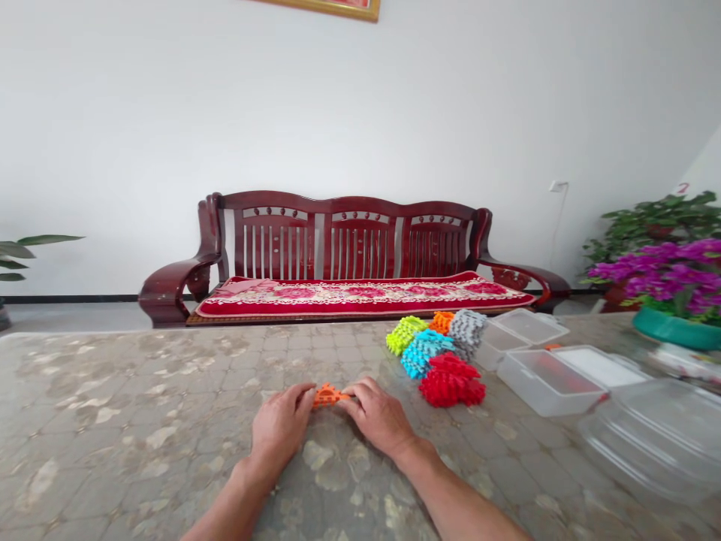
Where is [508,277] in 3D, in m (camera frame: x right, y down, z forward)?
(0.852, 0.053, 1.442)

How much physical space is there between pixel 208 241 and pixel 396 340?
118.4cm

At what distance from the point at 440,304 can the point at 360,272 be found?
548 millimetres

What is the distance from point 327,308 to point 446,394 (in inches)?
25.00

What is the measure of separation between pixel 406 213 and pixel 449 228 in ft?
1.072

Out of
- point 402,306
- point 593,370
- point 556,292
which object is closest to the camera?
point 593,370

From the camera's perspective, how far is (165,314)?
2.642 ft

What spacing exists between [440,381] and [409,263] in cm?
118.2

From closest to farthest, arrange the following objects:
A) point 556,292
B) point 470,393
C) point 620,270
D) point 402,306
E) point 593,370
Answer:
point 470,393 < point 593,370 < point 620,270 < point 402,306 < point 556,292

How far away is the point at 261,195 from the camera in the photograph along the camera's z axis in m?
1.246

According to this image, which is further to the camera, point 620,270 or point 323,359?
point 620,270

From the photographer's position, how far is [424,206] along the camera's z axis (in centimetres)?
151.7

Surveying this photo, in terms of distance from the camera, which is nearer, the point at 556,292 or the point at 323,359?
the point at 323,359

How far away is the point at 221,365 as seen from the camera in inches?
18.90

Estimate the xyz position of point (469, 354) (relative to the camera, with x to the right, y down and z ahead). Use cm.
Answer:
(22.7, 23.3, 51.9)

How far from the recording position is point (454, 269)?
5.432 feet

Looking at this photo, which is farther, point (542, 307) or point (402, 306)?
point (542, 307)

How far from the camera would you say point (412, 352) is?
50.9 cm

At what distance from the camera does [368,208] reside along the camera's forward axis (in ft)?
4.662

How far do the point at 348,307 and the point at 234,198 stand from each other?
38.57 inches

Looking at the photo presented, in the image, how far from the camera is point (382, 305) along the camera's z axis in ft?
3.429

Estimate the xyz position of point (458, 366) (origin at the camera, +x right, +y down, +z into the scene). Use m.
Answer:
(0.166, 0.216, 0.421)

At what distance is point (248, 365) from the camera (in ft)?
1.606
